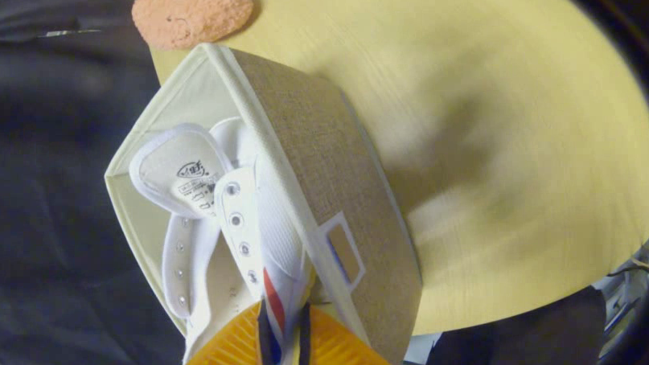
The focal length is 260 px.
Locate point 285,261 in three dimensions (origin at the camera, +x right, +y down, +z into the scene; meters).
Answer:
(-0.017, 0.040, 0.111)

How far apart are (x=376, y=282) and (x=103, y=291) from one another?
44.5 centimetres

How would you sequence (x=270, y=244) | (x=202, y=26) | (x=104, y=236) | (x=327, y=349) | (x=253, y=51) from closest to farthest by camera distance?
(x=327, y=349)
(x=270, y=244)
(x=202, y=26)
(x=253, y=51)
(x=104, y=236)

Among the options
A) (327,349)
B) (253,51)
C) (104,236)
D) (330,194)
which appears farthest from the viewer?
(104,236)

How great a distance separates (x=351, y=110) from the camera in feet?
0.839

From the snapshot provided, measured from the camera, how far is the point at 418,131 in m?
0.244

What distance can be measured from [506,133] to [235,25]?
1.051 feet

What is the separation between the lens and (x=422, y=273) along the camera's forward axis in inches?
10.77

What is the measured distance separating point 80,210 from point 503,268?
2.056 ft

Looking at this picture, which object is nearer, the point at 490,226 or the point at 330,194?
the point at 330,194

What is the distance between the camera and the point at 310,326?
106 mm

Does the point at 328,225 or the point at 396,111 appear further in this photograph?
the point at 396,111

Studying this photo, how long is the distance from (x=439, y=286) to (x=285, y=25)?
39.6cm

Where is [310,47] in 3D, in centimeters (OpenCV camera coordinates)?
(-1.0, -17.4, 25.9)

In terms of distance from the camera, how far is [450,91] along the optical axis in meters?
0.220

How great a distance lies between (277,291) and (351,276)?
42 mm

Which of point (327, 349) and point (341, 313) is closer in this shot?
point (327, 349)

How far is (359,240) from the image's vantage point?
155 mm

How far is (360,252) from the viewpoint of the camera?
15.0 cm

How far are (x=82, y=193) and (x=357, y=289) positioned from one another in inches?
18.71

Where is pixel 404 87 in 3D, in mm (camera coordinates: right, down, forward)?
(80, -108, 237)

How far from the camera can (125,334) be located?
0.281 meters

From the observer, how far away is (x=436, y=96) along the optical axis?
0.228 m
